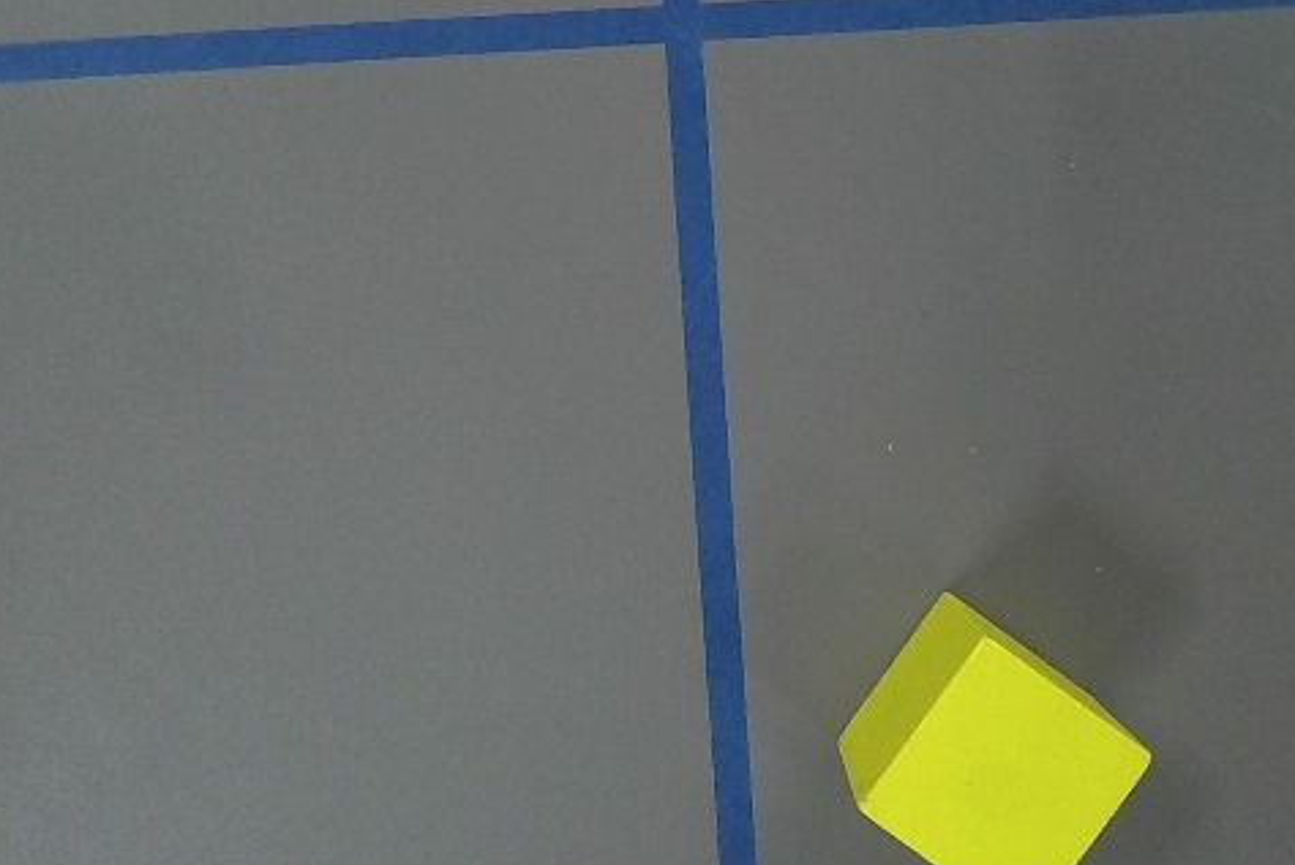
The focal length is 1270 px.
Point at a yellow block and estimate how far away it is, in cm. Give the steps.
Location: (982, 757)
Endpoints: (878, 681), (1094, 839)
Apparent size = sqrt((1094 - 878)**2 + (839 - 681)**2) = 268 px
Actual size ~ 6.5 cm
Distance from the camera = focal length * actual size / apparent size = 1270 * 6.5 / 268 = 30.8 cm
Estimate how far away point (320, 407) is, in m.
0.335
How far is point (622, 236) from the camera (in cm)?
33.5
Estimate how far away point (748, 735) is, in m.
0.339
